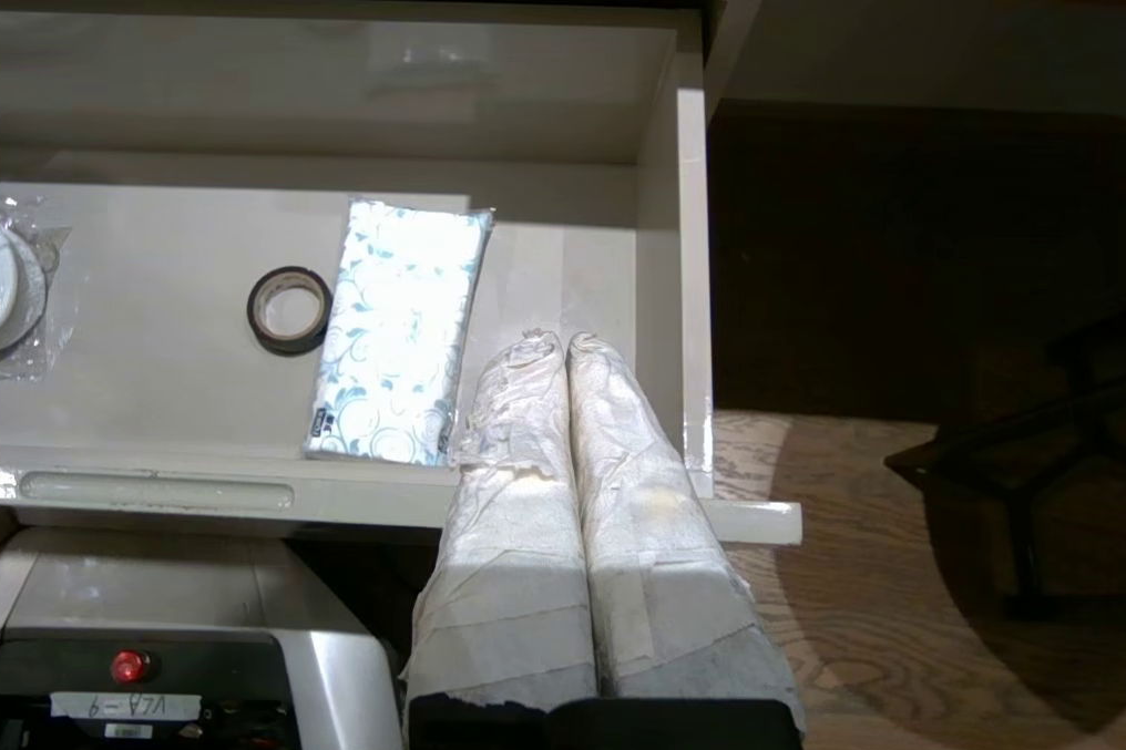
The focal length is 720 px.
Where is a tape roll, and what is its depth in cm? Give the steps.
Position in the image: (288, 278)
Edge pixels: (289, 266), (289, 355)
Size in the image = 355 - 266 = 89 px
Physical size ~ 7.0 cm
Distance = focal length * physical size / size in the image = 720 * 7.0 / 89 = 56.6 cm
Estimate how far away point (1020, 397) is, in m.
0.917
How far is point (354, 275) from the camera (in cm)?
52.2
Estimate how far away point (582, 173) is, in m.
0.577
